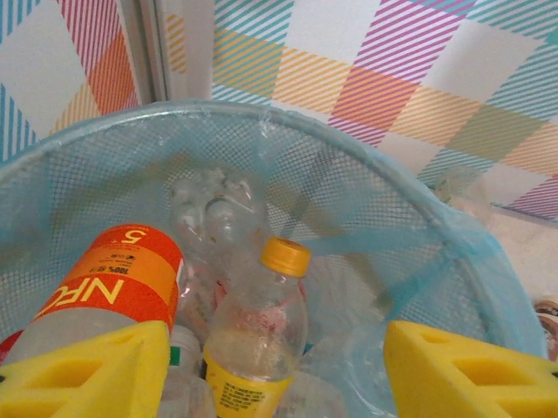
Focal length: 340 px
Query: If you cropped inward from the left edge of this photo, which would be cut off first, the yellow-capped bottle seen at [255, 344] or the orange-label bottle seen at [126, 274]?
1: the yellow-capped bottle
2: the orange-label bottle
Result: 2
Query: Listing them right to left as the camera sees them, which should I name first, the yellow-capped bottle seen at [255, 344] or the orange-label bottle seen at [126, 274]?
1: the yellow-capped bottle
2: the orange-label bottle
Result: 1
